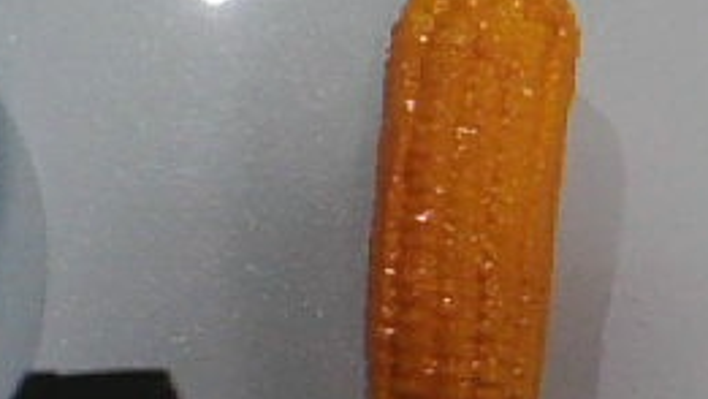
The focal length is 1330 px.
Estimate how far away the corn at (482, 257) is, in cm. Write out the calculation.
Real size ~ 3.9 cm
Edge pixels: (373, 246), (551, 265)
Apparent size = sqrt((551 - 373)**2 + (265 - 246)**2) = 179 px
Distance = focal length * real size / apparent size = 1330 * 3.9 / 179 = 29.0 cm
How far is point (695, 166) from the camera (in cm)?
33.5
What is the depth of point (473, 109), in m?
0.299
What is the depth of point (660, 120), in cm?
34.1
